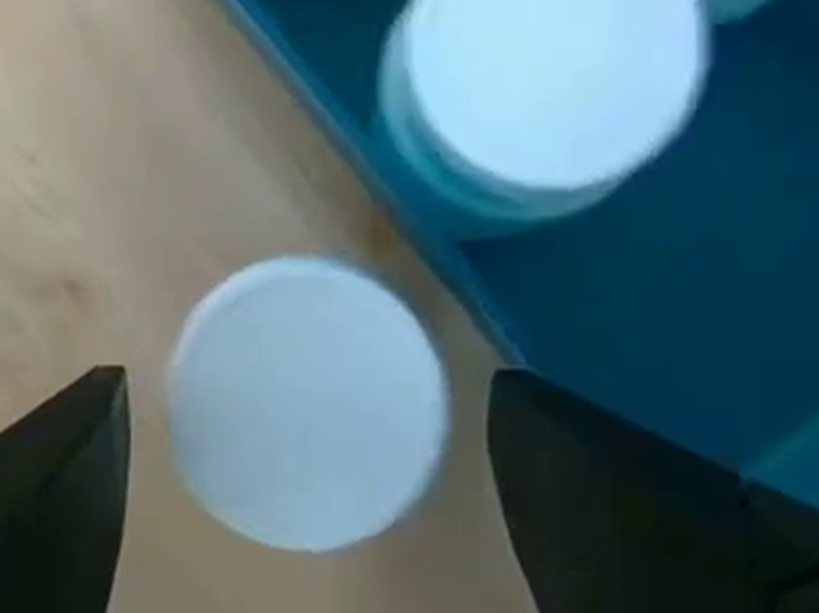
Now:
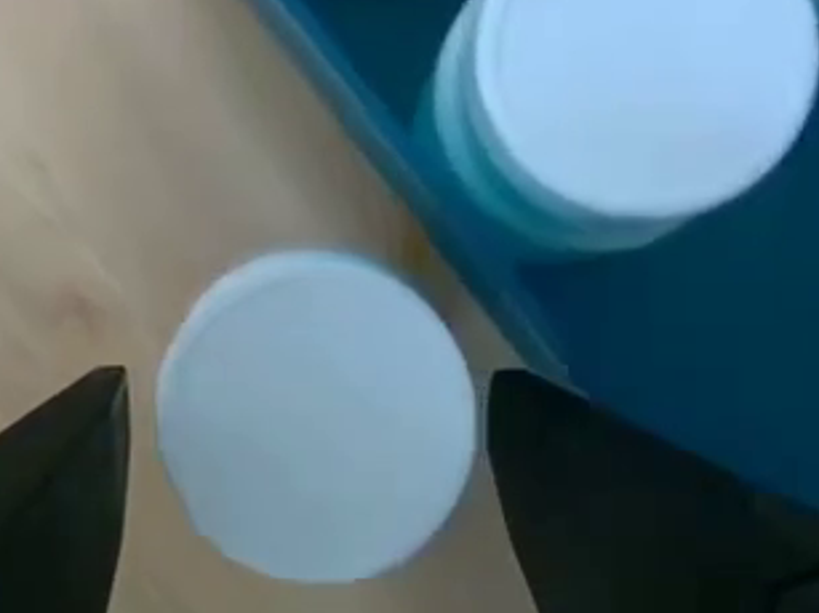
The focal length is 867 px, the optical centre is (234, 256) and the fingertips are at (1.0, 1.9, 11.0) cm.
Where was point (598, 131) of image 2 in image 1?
[518, 114]
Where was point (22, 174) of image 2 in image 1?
[16, 167]
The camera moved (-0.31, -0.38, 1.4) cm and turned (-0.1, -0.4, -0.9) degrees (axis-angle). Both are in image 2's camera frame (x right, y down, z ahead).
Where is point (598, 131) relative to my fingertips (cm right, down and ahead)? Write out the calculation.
In image 1: (518, 114)
Lens distortion: small
With the camera's turn undone = (518, 114) rotated by (0.1, 0.4, 0.9) degrees = (527, 117)
Shift in x = 527 - 598 = -71 px
Pixels from centre = 527 - 234 = 293 px
Depth = (focal length × move right - pixels from centre × move ahead) / shift = (867 × (-0.31) - 293 × 1.4) / (-71) = (-268.77 - 410.2) / (-71) = -678.97 / (-71) = 9.6 cm
Right of the camera = (x - centre x) × depth / focal length = (598 - 234) × 9.6 / 867 = 4.0 cm
Down from the camera = (y - centre y) × depth / focal length = (131 - 256) × 9.6 / 867 = -1.4 cm
From the fingertips = (right, down, depth) - fingertips = (4.0, -1.4, 9.6) - (1.0, 1.9, 11.0) = (3.0, -3.3, -1.4) cm
Between the fingers? no
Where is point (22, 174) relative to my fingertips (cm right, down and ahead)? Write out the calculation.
In image 1: (16, 167)
Lens distortion: small
With the camera's turn undone = (16, 167) rotated by (0.1, 0.4, 0.9) degrees = (24, 162)
Shift in y = 162 - 174 = -12 px
Pixels from centre = 162 - 256 = -94 px
Depth = (focal length × move down - pixels from centre × move ahead) / shift = (867 × (-0.38) - (-94) × 1.4) / (-12) = (-329.46 - (-131.6)) / (-12) = -197.86 / (-12) = 16.5 cm
Right of the camera = (x - centre x) × depth / focal length = (22 - 234) × 16.5 / 867 = -4.0 cm
Down from the camera = (y - centre y) × depth / focal length = (174 - 256) × 16.5 / 867 = -1.6 cm
From the fingertips = (right, down, depth) - fingertips = (-4.0, -1.6, 16.5) - (1.0, 1.9, 11.0) = (-5.0, -3.5, 5.5) cm
Between the fingers? no
